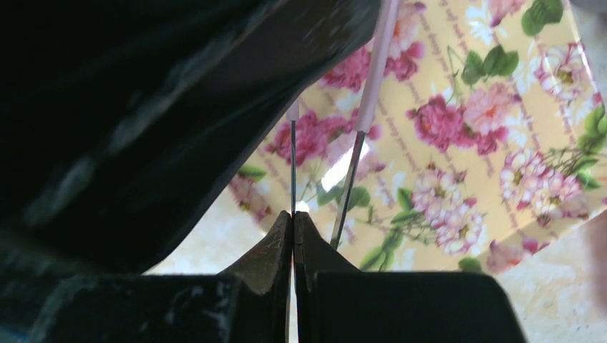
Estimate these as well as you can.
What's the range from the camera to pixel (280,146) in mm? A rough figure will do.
186 mm.
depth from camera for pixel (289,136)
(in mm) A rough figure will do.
184 mm.
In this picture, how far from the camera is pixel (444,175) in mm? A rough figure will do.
202 mm.
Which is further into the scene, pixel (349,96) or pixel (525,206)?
Pixel (525,206).
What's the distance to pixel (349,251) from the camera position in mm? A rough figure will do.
214 mm.
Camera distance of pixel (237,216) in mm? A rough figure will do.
202 mm.
